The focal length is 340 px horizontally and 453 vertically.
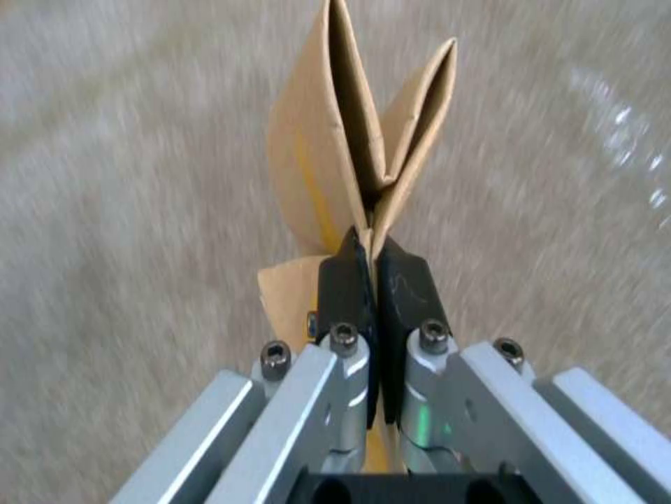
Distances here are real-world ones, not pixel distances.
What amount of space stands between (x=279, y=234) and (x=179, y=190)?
106mm

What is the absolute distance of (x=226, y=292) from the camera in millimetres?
301

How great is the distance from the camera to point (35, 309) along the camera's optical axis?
0.33 metres

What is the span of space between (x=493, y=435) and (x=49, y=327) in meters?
0.39

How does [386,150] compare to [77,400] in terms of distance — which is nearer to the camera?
[386,150]

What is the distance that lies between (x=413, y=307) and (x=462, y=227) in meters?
0.19

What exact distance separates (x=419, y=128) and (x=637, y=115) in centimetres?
24.3

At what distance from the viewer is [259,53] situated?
357mm

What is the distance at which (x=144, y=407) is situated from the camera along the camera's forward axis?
0.28 m

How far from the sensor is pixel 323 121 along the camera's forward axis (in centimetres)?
13.1

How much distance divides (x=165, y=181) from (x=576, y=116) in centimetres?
36.1

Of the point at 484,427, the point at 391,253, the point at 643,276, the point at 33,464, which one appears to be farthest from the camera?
the point at 33,464

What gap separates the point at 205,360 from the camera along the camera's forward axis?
0.28 m

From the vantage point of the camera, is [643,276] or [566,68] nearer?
[643,276]

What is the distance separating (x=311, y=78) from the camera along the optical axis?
13.0cm

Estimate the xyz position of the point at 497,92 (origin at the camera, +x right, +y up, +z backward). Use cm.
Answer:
(13.9, 10.4, -29.3)

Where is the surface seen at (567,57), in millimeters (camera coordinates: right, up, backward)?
(200, 127, -293)

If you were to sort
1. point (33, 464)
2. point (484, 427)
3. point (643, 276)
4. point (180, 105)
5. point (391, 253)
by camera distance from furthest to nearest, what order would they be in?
point (180, 105), point (33, 464), point (643, 276), point (391, 253), point (484, 427)

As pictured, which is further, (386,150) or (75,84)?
(75,84)

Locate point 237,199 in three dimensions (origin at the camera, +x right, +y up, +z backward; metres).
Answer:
(-0.090, 0.037, -0.311)

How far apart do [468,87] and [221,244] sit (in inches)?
9.62

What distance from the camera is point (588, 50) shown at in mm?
292

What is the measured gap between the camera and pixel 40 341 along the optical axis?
316 mm
